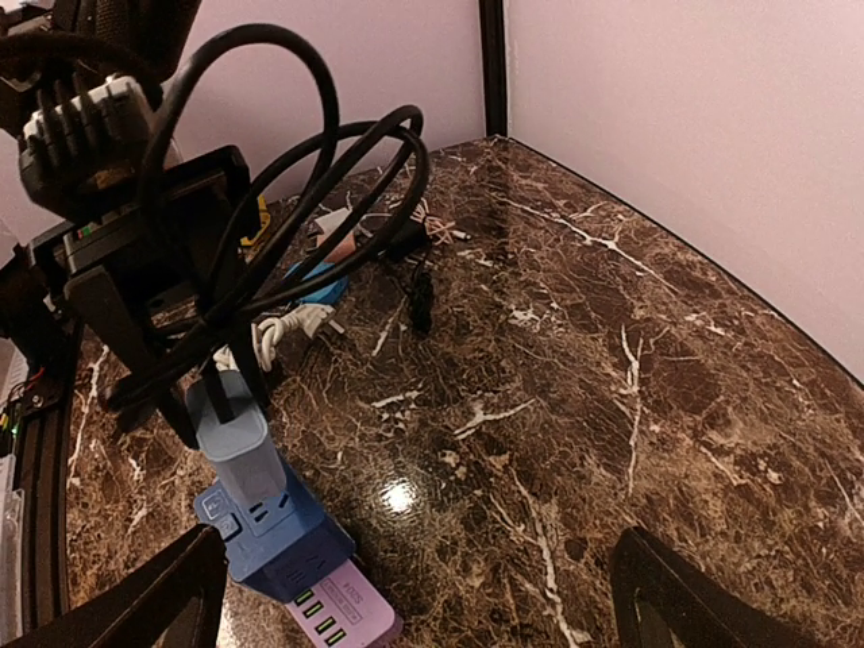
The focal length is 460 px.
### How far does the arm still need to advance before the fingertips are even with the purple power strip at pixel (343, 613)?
Something like 0.070 metres.

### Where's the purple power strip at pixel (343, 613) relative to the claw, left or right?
Should be left.

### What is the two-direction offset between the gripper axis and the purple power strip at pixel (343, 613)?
The gripper should go 0.043 metres left and 0.156 metres down.

